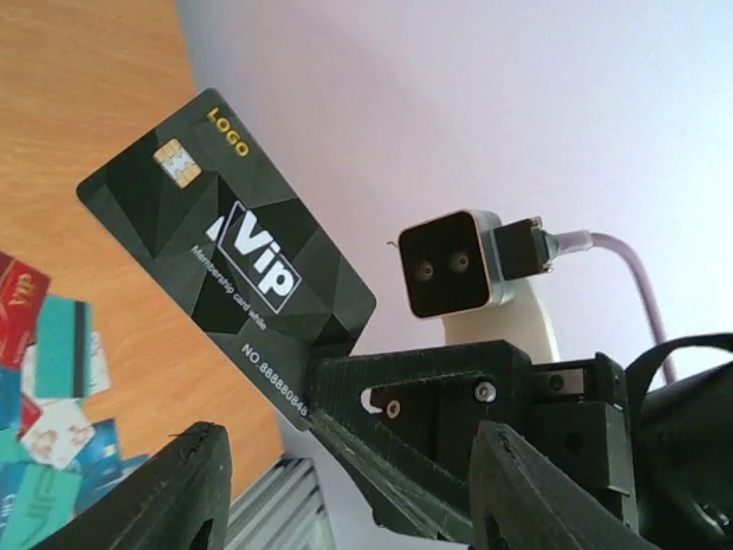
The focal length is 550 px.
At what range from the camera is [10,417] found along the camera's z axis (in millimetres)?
398

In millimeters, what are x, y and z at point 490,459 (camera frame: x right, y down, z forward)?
(20, 30, 90)

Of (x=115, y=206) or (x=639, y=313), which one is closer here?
(x=115, y=206)

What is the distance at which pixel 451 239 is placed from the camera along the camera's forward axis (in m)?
0.225

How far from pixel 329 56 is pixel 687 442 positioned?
585mm

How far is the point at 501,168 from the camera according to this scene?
2.044ft

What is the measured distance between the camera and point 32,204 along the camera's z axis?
0.450m

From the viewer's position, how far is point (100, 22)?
0.554 metres

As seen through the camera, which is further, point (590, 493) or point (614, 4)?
point (614, 4)

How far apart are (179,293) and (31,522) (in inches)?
15.31

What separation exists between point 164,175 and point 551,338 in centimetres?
16.1

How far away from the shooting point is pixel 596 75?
0.574 m

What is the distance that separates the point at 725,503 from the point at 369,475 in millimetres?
155

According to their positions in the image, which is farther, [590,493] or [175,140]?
[590,493]

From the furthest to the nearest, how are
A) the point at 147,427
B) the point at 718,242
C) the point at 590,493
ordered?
the point at 718,242
the point at 147,427
the point at 590,493

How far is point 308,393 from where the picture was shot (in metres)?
0.150

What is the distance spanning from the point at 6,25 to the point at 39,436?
0.351 m

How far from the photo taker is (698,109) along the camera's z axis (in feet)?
1.797

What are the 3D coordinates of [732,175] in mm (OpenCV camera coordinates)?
(365, -99, 549)

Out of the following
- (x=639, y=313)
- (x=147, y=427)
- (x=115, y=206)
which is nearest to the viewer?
(x=115, y=206)

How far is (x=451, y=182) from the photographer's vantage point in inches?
25.41

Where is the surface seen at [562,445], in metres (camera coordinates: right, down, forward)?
(0.065, 0.056, 0.182)

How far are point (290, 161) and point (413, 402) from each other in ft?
1.828
